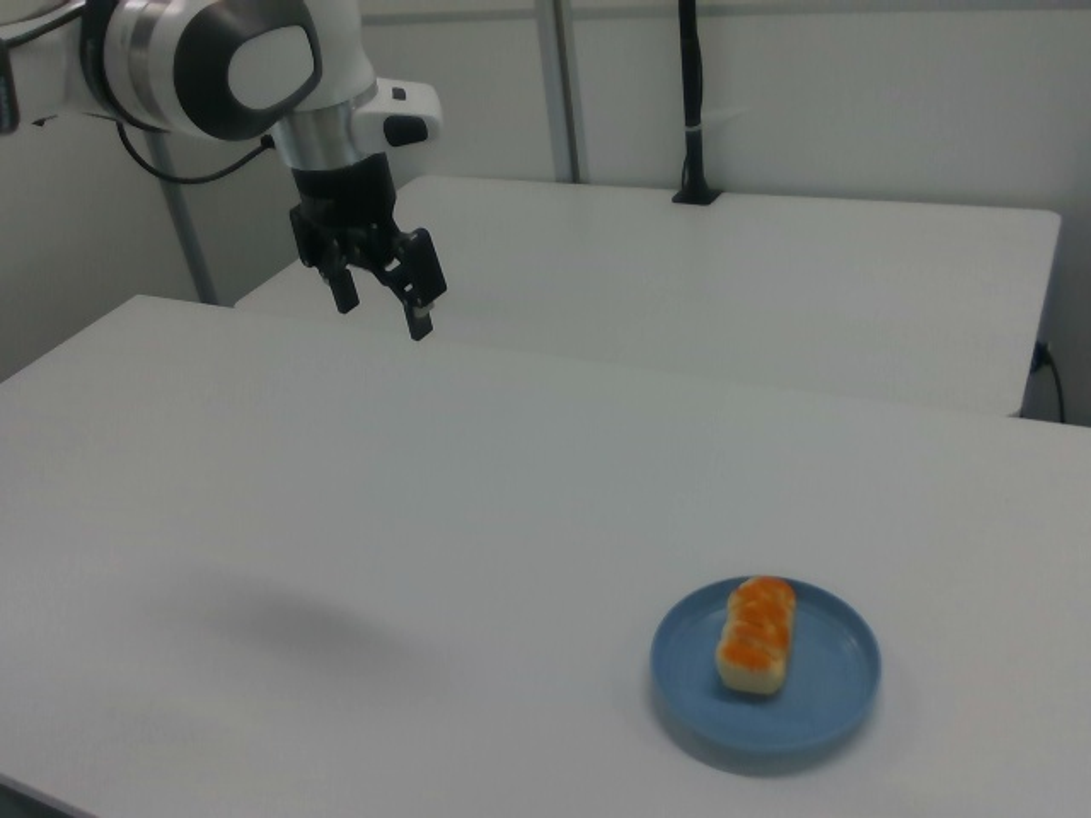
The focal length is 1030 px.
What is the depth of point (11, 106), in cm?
67.0
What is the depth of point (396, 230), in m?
0.85
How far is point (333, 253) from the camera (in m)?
0.88
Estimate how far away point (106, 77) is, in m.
0.69
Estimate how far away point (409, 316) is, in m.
0.88
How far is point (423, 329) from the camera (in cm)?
88.6
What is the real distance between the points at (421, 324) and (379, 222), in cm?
9.7
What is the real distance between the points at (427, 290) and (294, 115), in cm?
17.4
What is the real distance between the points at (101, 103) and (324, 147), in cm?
15.5
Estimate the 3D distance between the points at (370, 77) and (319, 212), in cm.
11.2
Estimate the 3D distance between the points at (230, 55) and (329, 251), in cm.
24.2
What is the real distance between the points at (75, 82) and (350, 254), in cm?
24.8
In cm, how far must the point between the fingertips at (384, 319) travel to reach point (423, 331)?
5.8
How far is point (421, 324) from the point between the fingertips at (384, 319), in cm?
5.9
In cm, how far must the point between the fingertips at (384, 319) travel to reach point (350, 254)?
7.4
